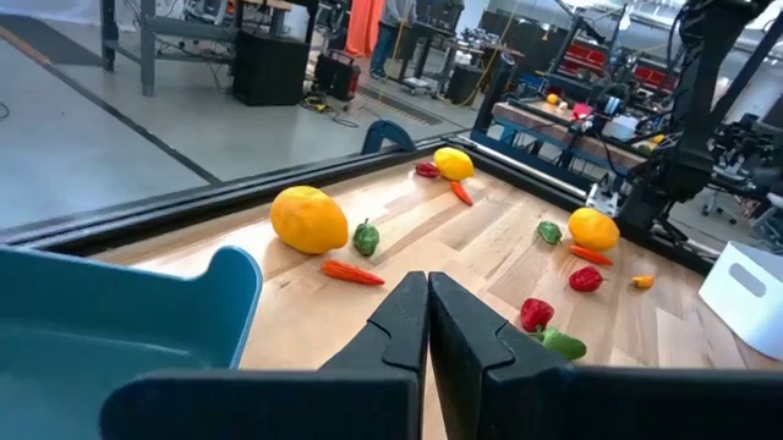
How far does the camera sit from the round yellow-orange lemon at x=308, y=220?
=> 34.5 cm.
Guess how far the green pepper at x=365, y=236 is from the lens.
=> 39.2 cm.
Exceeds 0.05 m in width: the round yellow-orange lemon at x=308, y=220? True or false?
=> True.
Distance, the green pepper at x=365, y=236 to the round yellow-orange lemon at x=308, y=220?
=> 6.7 cm.
